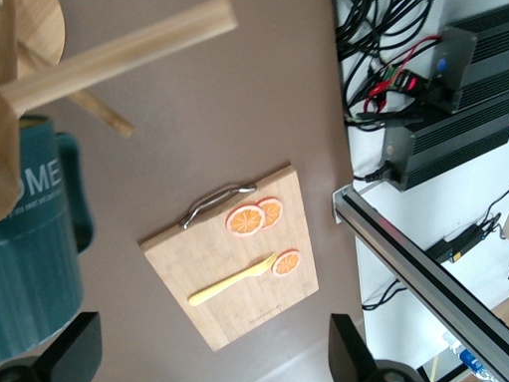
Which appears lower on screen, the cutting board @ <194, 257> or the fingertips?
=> The fingertips
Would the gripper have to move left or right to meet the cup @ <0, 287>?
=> Left
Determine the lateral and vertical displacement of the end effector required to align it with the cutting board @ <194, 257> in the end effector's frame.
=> Left: 5.4 cm / down: 7.0 cm
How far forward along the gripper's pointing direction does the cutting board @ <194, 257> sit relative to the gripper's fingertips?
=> 38.7 cm
